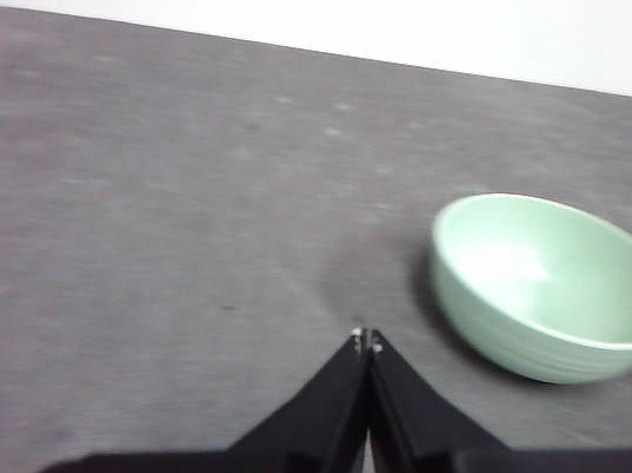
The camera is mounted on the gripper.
Do I correct left or right to get aligned with the green bowl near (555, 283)?
right
What is the distance between the camera and the green bowl? A rough figure will do.
356 millimetres
